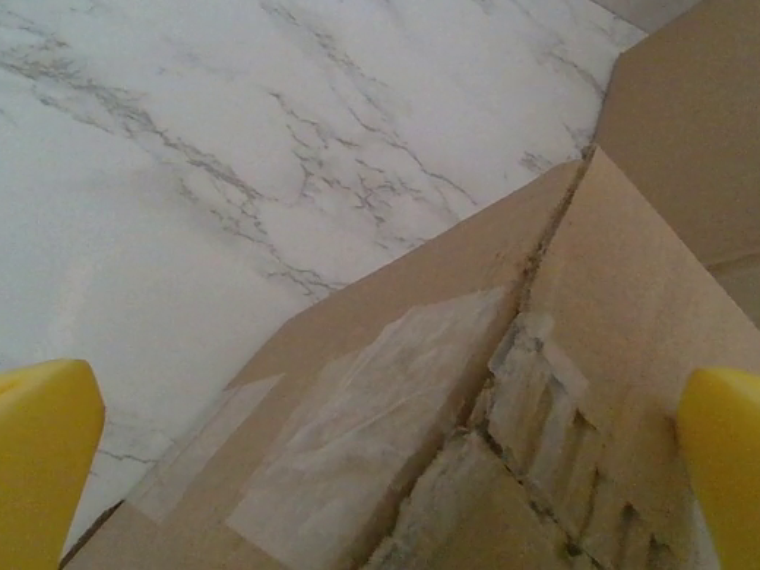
<question>What is the separation between the fingertips and the box @ (x=727, y=120)?</question>
<answer>262 mm.</answer>
